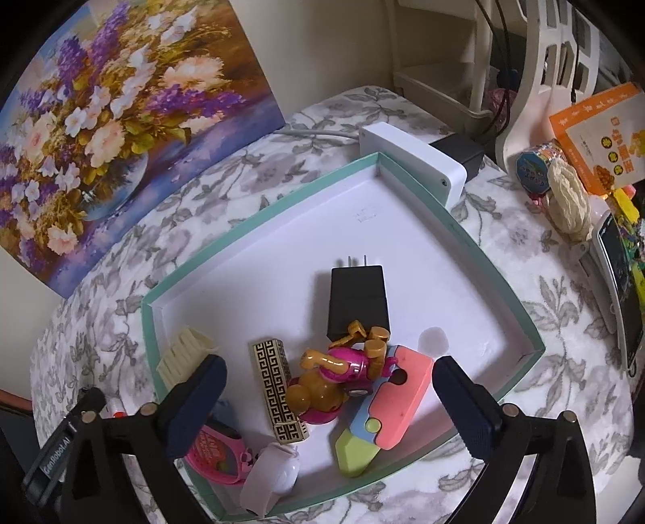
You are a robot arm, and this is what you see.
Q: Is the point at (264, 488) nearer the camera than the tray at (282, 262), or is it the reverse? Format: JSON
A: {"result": "point at (264, 488)"}
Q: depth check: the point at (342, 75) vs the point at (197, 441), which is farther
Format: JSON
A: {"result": "point at (342, 75)"}
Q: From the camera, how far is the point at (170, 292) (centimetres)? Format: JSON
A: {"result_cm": 22.4}
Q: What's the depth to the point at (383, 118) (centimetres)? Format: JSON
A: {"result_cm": 28.6}
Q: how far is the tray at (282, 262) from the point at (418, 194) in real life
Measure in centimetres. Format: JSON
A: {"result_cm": 13.8}
